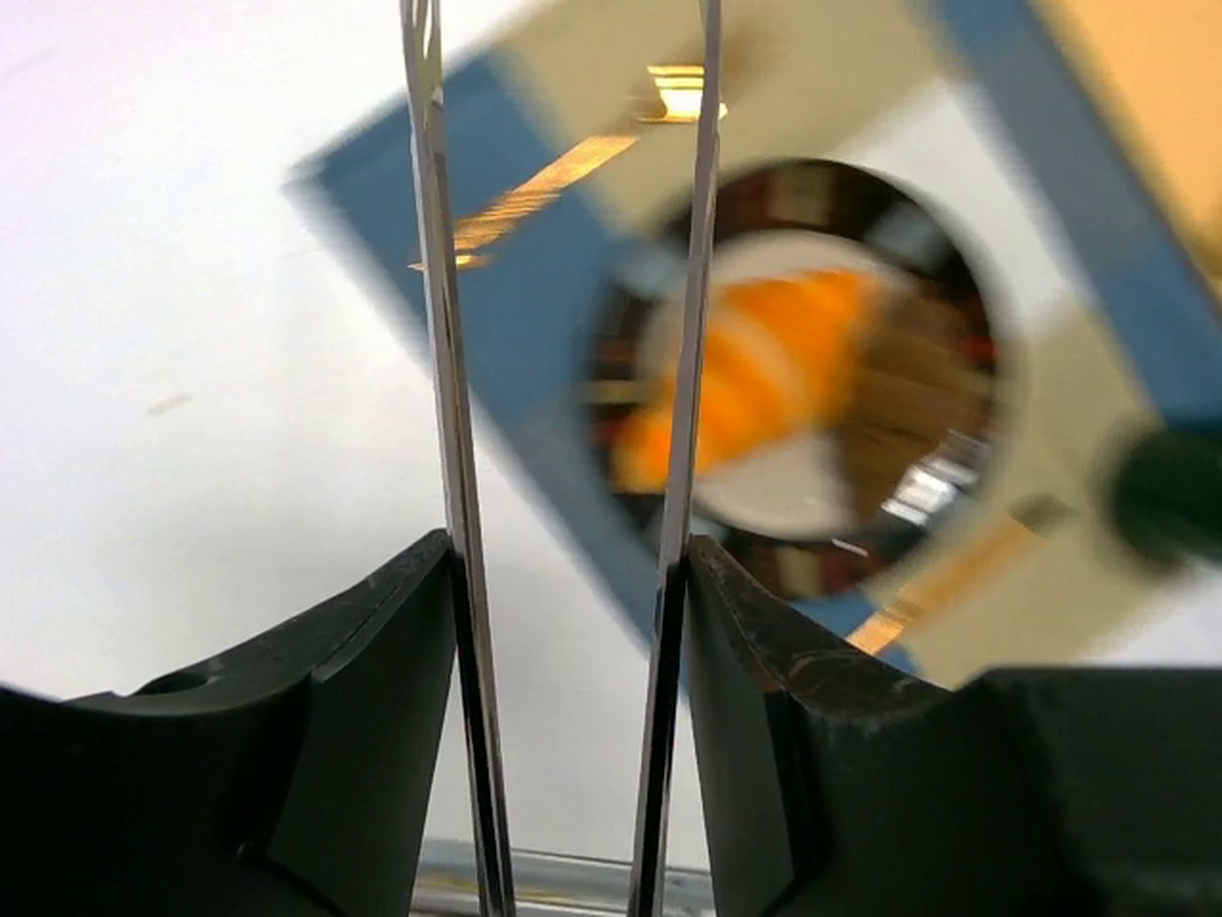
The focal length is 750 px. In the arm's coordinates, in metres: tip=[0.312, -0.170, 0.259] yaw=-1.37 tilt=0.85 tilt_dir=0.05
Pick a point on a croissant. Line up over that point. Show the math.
Croissant: at (755, 373)
Going straight down, the gripper lands at: (511, 477)
Error right in the picture ≈ 0.109 m
Error up in the picture ≈ 0.051 m
Picture right, in the arm's axes = (cos(yaw), sin(yaw)) = (cos(-1.37), sin(-1.37)) = (0.199, -0.980)
Picture up, in the arm's axes = (-sin(yaw), cos(yaw)) = (0.980, 0.199)
Move = error right × picture right + error up × picture up = 0.109 × (0.199, -0.980) + 0.051 × (0.980, 0.199) = (0.072, -0.097) m
Goal = tip + move = (0.312, -0.170) + (0.072, -0.097) = (0.384, -0.267) m
Distance to move = √(0.072² + (-0.097)²) = 0.121 m
Lined up before the move (within 0.02 m)? 0.121 ≥ 0.02, so no
